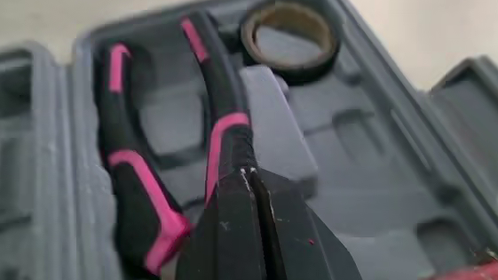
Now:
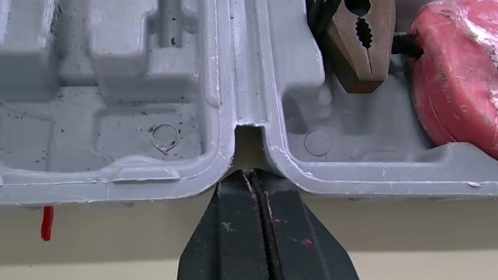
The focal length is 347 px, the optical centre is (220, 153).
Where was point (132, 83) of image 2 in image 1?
out of view
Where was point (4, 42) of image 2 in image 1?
out of view
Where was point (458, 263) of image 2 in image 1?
out of view
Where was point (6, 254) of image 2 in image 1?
out of view
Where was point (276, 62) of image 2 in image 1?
out of view
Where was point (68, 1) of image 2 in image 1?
out of view
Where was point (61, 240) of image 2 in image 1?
out of view
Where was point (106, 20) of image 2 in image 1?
out of view
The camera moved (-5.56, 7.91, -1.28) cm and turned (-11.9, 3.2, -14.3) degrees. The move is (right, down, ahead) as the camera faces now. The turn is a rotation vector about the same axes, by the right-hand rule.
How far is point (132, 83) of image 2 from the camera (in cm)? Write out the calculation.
Same point in image 1: out of view, so can't triangulate
Depth by eye: about 10.2 cm
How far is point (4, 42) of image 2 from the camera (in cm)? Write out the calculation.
Same point in image 1: out of view, so can't triangulate
Depth by eye: about 9.7 cm
